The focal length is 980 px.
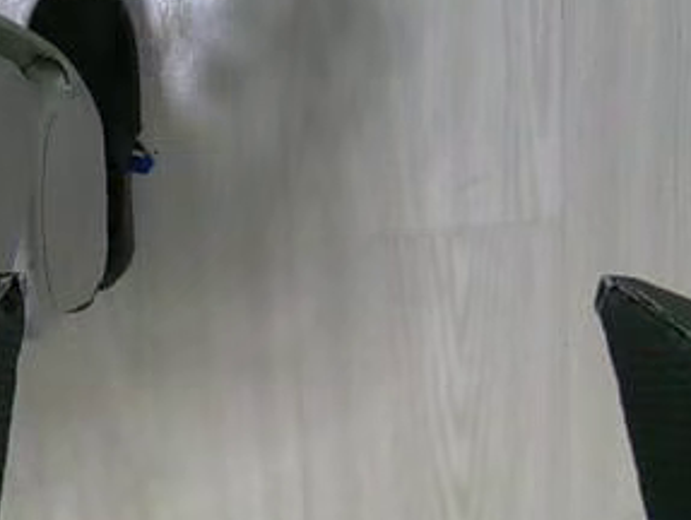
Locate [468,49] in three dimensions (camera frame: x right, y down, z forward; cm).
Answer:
(8.2, -14.3, 66.1)

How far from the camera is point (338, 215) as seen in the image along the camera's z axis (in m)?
0.680

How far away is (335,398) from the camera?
0.717 meters

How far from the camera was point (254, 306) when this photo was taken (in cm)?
68.9

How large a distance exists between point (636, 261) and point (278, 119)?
268 millimetres

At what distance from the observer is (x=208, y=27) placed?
0.627 metres

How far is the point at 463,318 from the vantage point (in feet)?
2.350

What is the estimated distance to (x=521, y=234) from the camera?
2.314 ft

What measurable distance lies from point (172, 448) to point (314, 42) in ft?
1.008

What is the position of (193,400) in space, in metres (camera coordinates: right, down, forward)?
(-0.109, 0.100, 0.700)

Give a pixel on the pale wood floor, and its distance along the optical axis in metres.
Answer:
(424, 215), 0.691 metres

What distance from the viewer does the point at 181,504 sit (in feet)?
2.358

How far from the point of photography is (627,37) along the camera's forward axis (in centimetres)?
66.7

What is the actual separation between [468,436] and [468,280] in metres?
0.119

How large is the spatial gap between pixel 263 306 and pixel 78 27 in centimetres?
24.2
